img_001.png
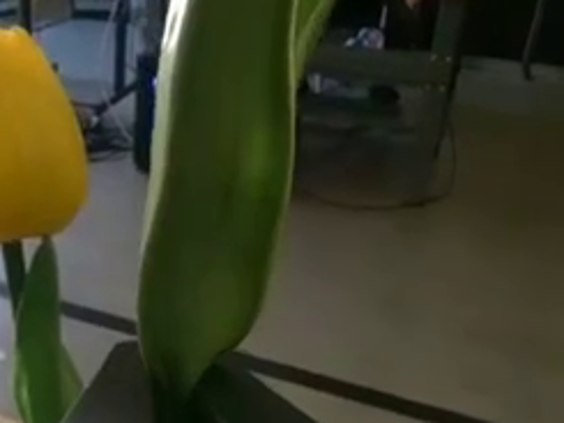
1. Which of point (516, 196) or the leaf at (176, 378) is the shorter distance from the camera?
the leaf at (176, 378)
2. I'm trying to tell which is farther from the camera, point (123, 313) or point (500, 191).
point (500, 191)
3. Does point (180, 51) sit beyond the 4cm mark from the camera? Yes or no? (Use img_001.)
yes
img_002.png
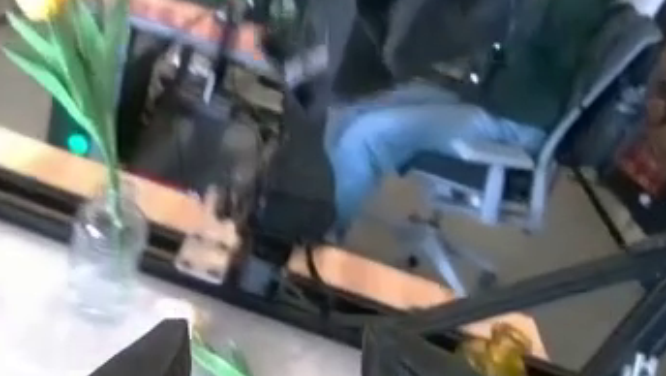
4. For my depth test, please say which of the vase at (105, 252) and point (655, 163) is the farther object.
point (655, 163)
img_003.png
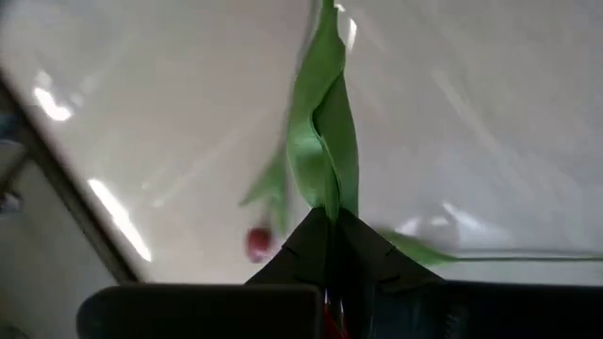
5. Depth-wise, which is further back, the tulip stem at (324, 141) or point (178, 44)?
point (178, 44)
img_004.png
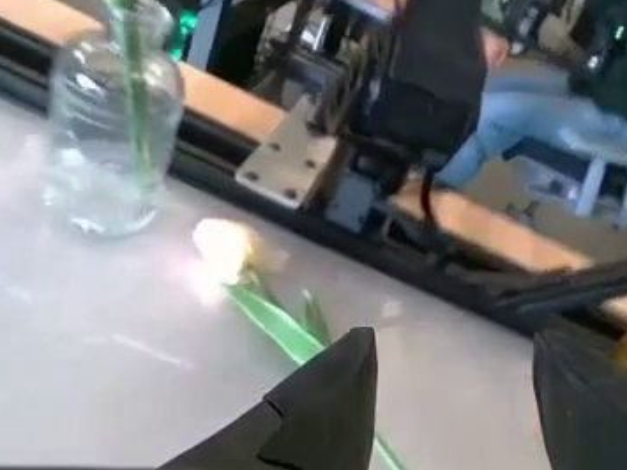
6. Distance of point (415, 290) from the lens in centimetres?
42.0cm
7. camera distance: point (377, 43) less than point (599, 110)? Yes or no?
yes
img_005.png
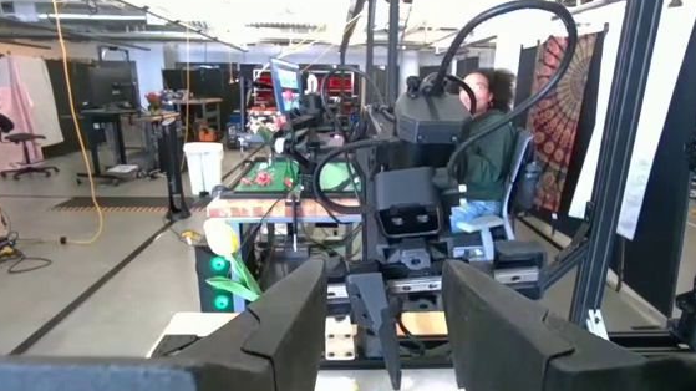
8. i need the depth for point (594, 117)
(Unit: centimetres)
301.7cm
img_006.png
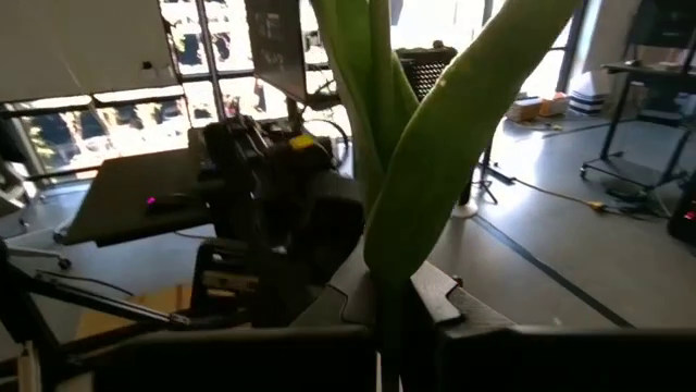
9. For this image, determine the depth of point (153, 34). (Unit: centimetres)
269.3cm
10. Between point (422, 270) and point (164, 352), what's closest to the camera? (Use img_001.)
point (164, 352)
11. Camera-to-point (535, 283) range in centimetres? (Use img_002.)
62.7cm
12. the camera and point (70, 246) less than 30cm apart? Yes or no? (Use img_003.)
no
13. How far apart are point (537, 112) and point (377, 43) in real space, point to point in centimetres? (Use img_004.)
157.9cm
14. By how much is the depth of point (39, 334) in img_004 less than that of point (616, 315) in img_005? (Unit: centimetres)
226.5cm
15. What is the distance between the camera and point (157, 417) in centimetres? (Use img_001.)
8.1cm
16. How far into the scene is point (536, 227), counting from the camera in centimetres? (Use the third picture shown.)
31.4cm
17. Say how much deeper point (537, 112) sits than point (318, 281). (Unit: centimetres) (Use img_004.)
136.7cm
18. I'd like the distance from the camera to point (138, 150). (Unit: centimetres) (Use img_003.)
45.9cm
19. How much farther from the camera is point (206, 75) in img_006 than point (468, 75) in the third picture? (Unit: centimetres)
294.1cm
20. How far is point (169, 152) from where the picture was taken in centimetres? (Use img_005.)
439.1cm
